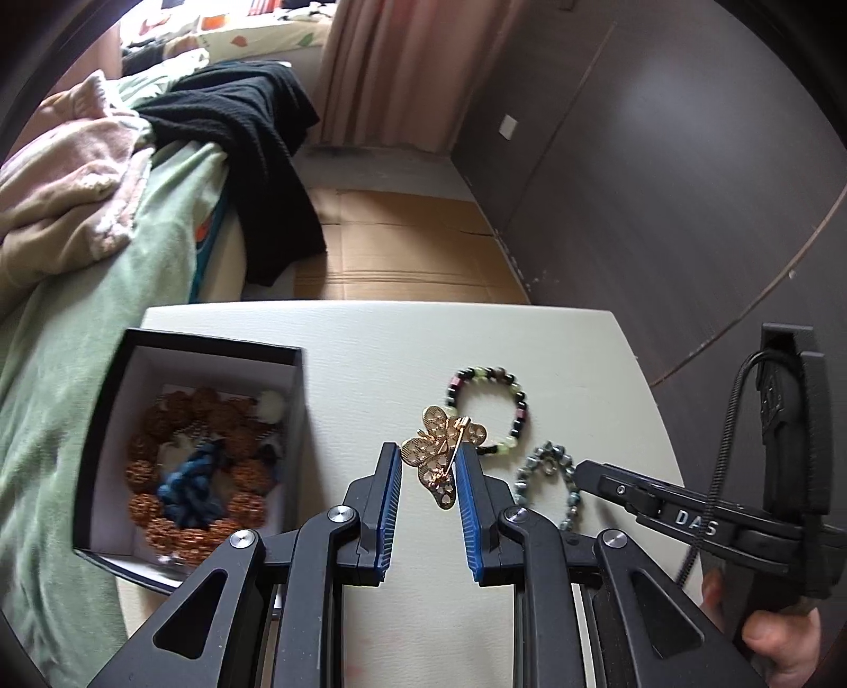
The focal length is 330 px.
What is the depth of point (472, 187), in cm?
124.0
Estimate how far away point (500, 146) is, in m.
1.007
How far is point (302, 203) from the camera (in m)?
0.644
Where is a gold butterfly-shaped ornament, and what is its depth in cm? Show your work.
Pixel: (430, 452)
Opposite edges: (423, 484), (455, 417)
Size in the image = √((455 - 423)² + (484 - 417)²) = 74 px
Actual size ≈ 3.1 cm
Distance = focal length × actual size / size in the image = 330 × 3.1 / 74 = 13.8 cm
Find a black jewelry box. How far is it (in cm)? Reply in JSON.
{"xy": [148, 361], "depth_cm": 12.8}
